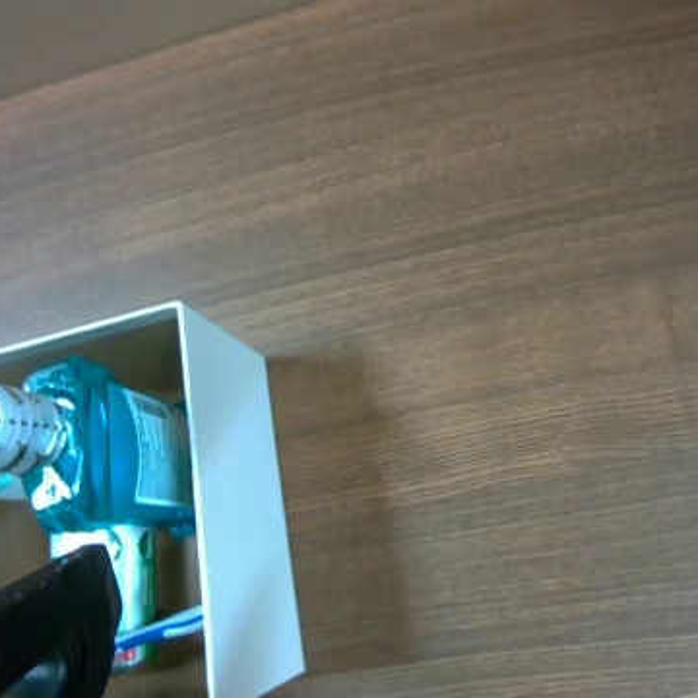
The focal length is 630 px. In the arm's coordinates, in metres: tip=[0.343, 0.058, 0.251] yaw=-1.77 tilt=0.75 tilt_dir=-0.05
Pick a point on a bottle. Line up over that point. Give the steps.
Bottle: pixel (72, 433)
Where the gripper would land: (503, 557)
Offset right in the image ≈ -0.168 m
Offset up in the image ≈ 0.049 m
Image right, in the arm's axes = (cos(yaw), sin(yaw)) = (cos(-1.77), sin(-1.77)) = (-0.198, -0.980)
Image up, in the arm's axes = (-sin(yaw), cos(yaw)) = (0.980, -0.198)
Move = offset right * image right + offset up * image up = -0.168 * (-0.198, -0.980) + 0.049 * (0.980, -0.198) = (0.081, 0.155) m
Goal = tip + move = (0.343, 0.058) + (0.081, 0.155) = (0.424, 0.213) m
Distance to move = sqrt(0.081^2 + 0.155^2) = 0.175 m
Already lined up (within 0.02 m)? 0.175 >= 0.02, so no
